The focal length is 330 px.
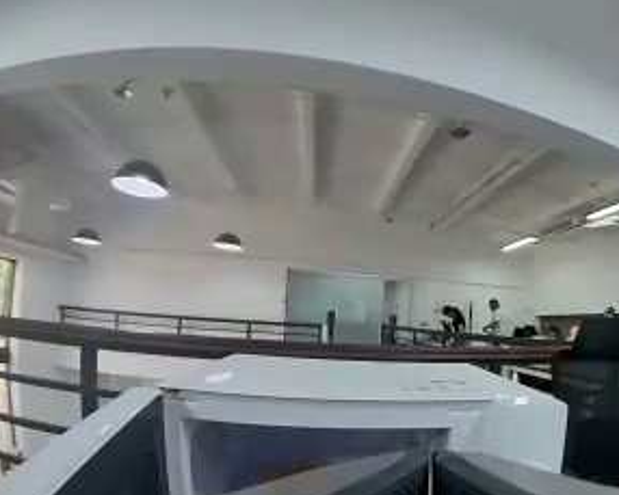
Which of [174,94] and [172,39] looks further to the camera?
[174,94]

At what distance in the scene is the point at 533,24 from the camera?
57.03 inches

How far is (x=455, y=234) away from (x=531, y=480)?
5.224 metres

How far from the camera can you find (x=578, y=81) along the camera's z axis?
1368mm

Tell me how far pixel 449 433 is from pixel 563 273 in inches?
200.52

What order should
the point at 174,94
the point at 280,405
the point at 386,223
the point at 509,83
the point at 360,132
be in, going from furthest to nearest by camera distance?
the point at 386,223 → the point at 360,132 → the point at 174,94 → the point at 509,83 → the point at 280,405

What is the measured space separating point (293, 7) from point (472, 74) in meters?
0.882

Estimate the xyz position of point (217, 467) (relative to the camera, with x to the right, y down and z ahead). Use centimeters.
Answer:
(-11.3, 22.8, 31.8)

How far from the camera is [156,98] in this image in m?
3.698

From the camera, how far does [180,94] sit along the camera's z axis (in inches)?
141.97

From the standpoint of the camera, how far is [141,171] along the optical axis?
2.979 metres

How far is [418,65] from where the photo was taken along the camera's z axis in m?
1.337

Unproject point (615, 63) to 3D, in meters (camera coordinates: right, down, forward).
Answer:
(1.877, -1.364, 1.426)

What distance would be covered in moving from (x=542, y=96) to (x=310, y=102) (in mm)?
2757

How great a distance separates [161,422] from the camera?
28.4cm

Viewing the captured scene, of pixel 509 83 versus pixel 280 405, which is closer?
pixel 280 405

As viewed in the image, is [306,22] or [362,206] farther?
[362,206]

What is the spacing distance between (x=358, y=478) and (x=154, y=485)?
0.265 meters

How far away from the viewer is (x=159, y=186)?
3090mm

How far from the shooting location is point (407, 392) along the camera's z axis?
0.313 m

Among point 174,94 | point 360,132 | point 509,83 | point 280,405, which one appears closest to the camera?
point 280,405

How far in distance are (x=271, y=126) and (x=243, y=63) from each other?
2864 millimetres

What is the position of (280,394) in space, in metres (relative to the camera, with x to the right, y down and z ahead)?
(-0.034, 0.139, 0.305)
